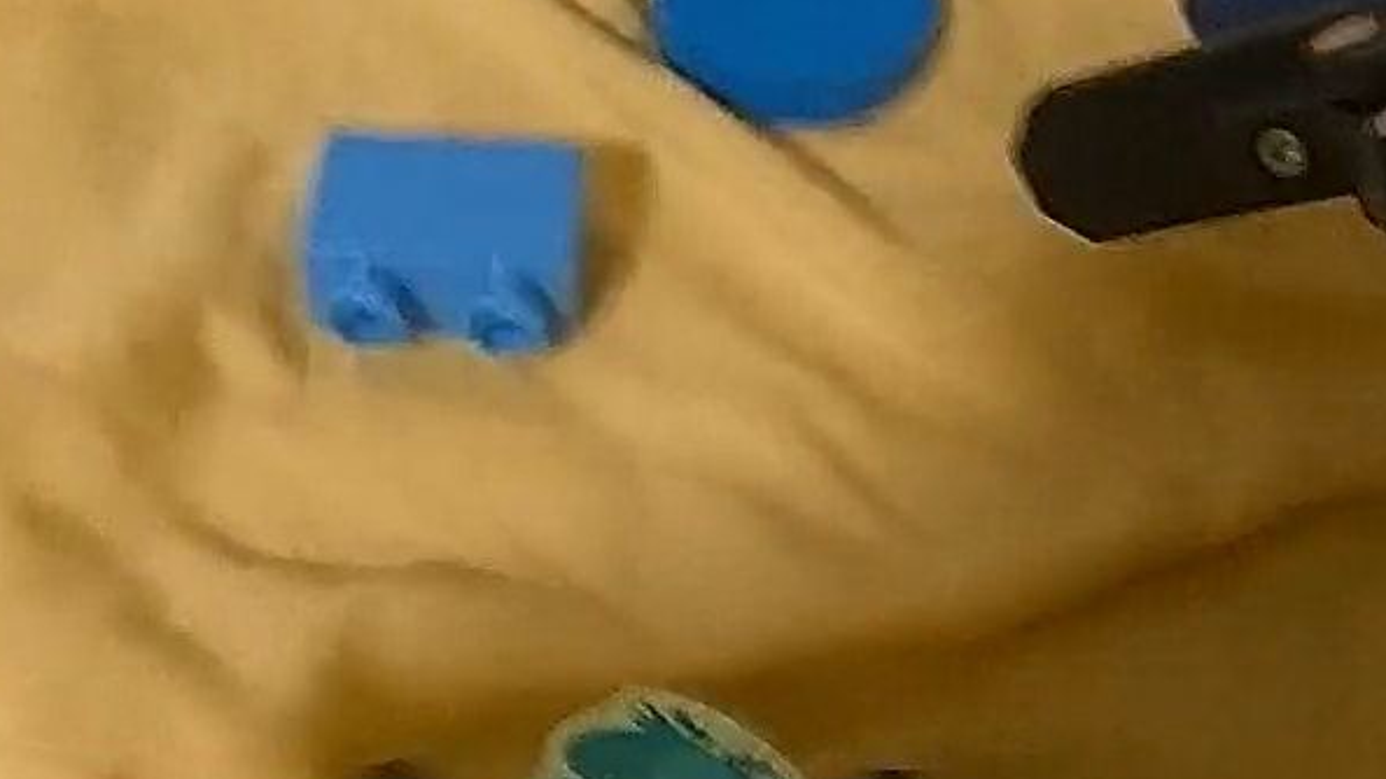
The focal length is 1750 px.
- Which side edge of the image, left or right, would the light blue brick at pixel [446, 243] reach first if pushed sideways along the shortest route out?
- left
- Reading across the image the way English is read, which one comes later, the blue disc at pixel [792, 8] or the light blue brick at pixel [446, 243]?
- the blue disc
